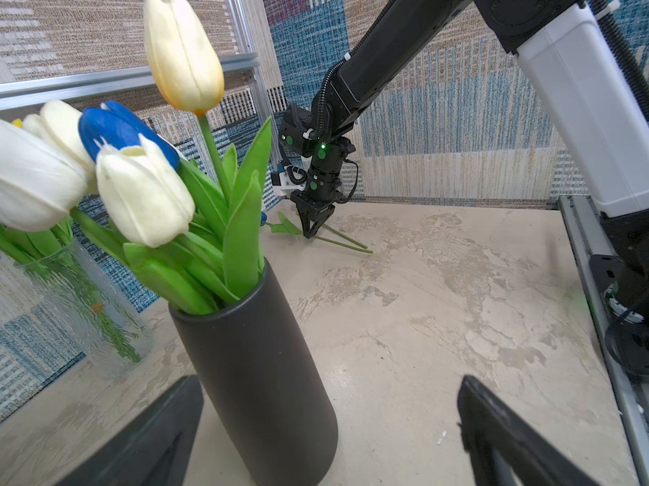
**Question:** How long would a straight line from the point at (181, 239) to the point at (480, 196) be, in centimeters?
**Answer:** About 68.4 centimeters, straight-line.

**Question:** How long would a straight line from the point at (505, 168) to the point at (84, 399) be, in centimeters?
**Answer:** About 85.8 centimeters, straight-line.

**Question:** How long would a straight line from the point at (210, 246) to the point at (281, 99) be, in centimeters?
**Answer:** About 73.2 centimeters, straight-line.

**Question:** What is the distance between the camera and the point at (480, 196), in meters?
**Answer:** That's 0.650 meters.

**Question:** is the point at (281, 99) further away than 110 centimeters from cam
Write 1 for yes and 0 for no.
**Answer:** 0

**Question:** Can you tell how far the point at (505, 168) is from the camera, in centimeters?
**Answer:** I'd say 59.2 centimeters.

